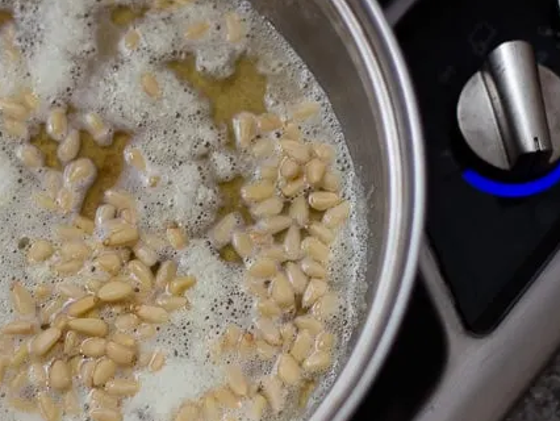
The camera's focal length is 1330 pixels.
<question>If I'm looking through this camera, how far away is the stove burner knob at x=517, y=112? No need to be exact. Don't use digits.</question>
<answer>Twenty inches.</answer>
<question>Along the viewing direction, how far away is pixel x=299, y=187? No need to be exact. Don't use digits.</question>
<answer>Twenty-one inches.</answer>
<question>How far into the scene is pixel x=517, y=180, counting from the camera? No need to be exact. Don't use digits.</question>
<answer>Twenty-one inches.</answer>
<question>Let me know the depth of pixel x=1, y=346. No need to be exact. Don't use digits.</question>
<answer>Twenty-one inches.</answer>
